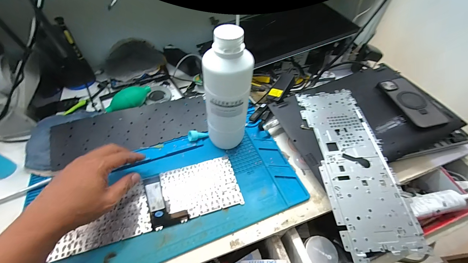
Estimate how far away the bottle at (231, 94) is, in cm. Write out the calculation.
Endpoints: (228, 24), (228, 149)
Physical span ~ 22.5 cm
Apparent span = 149 - 24 = 125 px
Focal length ~ 210 px
Distance from the camera = focal length * physical span / apparent span = 210 * 22.5 / 125 = 37.8 cm
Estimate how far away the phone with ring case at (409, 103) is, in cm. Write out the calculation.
Endpoints: (378, 82), (449, 121)
Physical span ~ 18.4 cm
Apparent span = sqrt((449 - 378)**2 + (121 - 82)**2) = 81 px
Distance from the camera = focal length * physical span / apparent span = 210 * 18.4 / 81 = 47.7 cm
